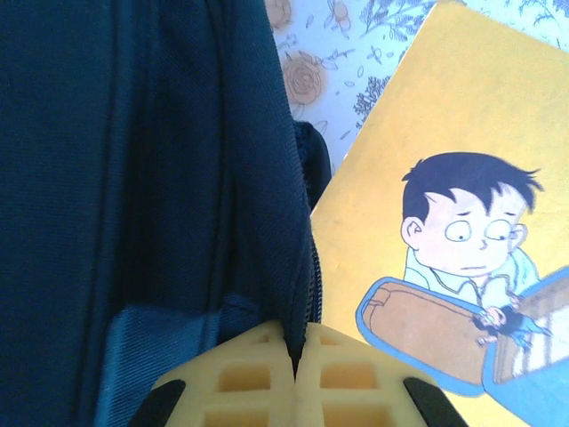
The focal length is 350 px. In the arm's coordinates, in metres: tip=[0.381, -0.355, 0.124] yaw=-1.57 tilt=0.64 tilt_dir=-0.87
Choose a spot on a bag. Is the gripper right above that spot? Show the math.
Bag: pixel (156, 236)
Where the gripper would land: (245, 306)
Error right in the image ≈ -0.027 m
Error up in the image ≈ 0.025 m
Image right, in the arm's axes = (cos(yaw), sin(yaw)) = (cos(-1.57), sin(-1.57)) = (0.001, -1.000)
Image up, in the arm's axes = (-sin(yaw), cos(yaw)) = (1.000, 0.001)
Move = error right · image right + error up · image up = -0.027 · (0.001, -1.000) + 0.025 · (1.000, 0.001) = (0.025, 0.027) m
New position = tip + move = (0.381, -0.355) + (0.025, 0.027) = (0.406, -0.328) m
Distance to move = √(0.025² + 0.027²) = 0.037 m
Lined up (within 0.02 m)? 0.037 ≥ 0.02, so no
